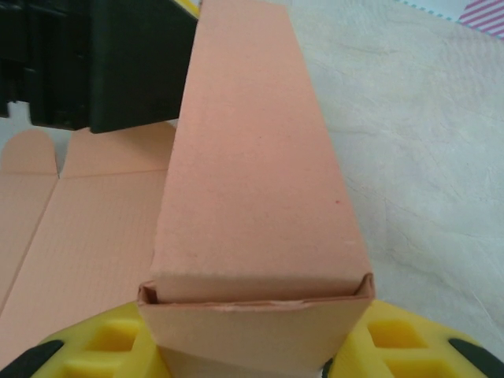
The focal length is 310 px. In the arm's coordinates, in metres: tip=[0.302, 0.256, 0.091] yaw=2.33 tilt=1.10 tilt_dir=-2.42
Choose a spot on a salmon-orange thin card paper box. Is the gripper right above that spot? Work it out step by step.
Salmon-orange thin card paper box: pixel (261, 287)
Where the gripper would land: (253, 306)
Offset right in the image ≈ -0.003 m
Offset up in the image ≈ -0.009 m (as if seen from straight overhead; perspective puts the point's pixel above the landing spot)
Image right, in the arm's axes = (cos(yaw), sin(yaw)) = (cos(2.33), sin(2.33)) = (-0.688, 0.725)
Image up, in the arm's axes = (-sin(yaw), cos(yaw)) = (-0.725, -0.688)
Move = offset right × image right + offset up × image up = -0.003 × (-0.688, 0.725) + (-0.009) × (-0.725, -0.688) = (0.009, 0.004) m
Target = tip + move = (0.302, 0.256) + (0.009, 0.004) = (0.311, 0.260) m
Length of the move = √(0.009² + 0.004²) = 0.010 m
Lined up (within 0.02 m)? 0.010 < 0.02, so yes
